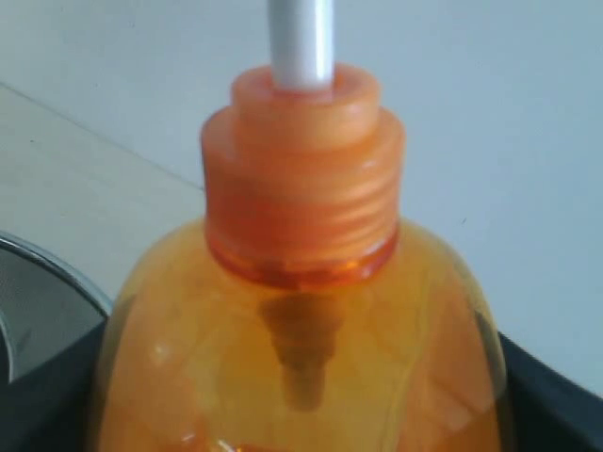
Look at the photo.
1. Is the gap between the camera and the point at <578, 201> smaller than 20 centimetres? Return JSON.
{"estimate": false}
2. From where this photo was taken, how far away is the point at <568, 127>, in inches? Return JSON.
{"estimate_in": 13.3}
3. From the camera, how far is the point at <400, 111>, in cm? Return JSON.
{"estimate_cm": 36.2}
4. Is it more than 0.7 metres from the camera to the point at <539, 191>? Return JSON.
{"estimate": false}
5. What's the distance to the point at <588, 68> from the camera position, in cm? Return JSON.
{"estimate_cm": 31.7}
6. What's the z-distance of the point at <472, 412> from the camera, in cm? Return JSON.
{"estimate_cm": 8.8}
